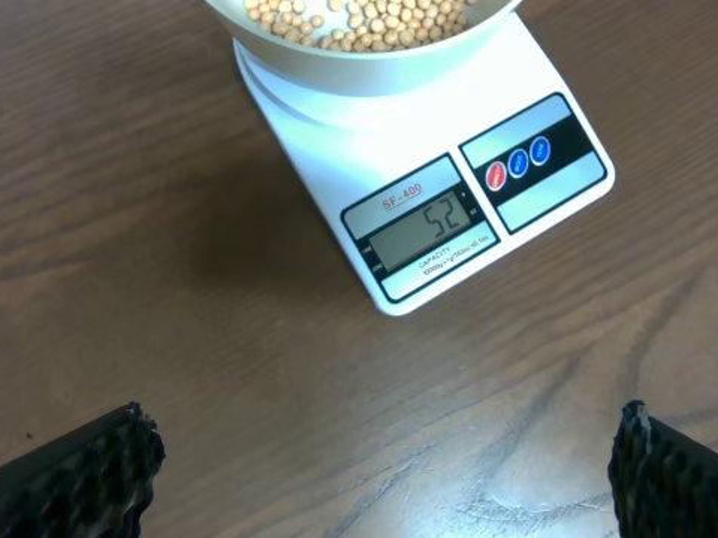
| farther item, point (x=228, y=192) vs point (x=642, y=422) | Point (x=228, y=192) |
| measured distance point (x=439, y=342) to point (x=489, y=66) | 6.0 inches |
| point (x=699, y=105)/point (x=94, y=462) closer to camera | Point (x=94, y=462) |
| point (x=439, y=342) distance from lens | 10.1 inches |
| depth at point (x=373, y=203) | 9.9 inches |
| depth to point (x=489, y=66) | 10.3 inches |
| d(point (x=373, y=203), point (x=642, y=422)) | 7.1 inches |
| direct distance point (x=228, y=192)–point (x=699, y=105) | 11.2 inches |
